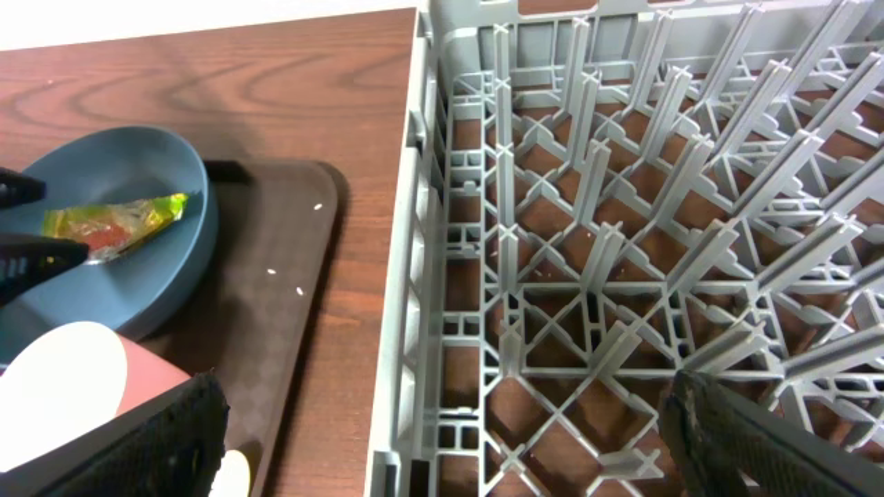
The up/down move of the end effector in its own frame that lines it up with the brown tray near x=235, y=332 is 12.1 cm down.
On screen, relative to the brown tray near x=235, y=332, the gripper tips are lower.
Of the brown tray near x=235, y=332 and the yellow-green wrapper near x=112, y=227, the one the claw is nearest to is the brown tray.
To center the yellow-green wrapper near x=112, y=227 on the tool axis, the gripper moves 26.3 cm left and 6.3 cm down.
